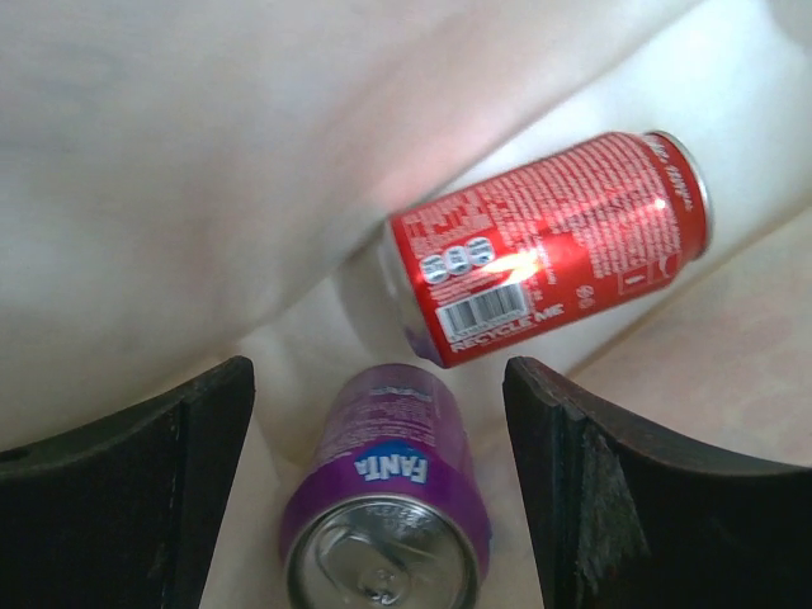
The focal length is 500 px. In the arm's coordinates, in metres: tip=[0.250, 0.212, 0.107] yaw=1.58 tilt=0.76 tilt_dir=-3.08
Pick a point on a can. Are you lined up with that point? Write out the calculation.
Can: pixel (387, 525)
Where the gripper would land, going straight down: (395, 321)
Offset right in the image ≈ 0.004 m
Offset up in the image ≈ -0.039 m
Image right, in the arm's axes = (cos(yaw), sin(yaw)) = (cos(1.58), sin(1.58)) = (-0.009, 1.000)
Image up, in the arm's axes = (-sin(yaw), cos(yaw)) = (-1.000, -0.009)
Move = offset right × image right + offset up × image up = 0.004 × (-0.009, 1.000) + (-0.039) × (-1.000, -0.009) = (0.039, 0.004) m
New position = tip + move = (0.250, 0.212) + (0.039, 0.004) = (0.289, 0.216) m
Distance to move = √(0.039² + 0.004²) = 0.039 m
Lined up (within 0.02 m)? 0.039 ≥ 0.02, so no
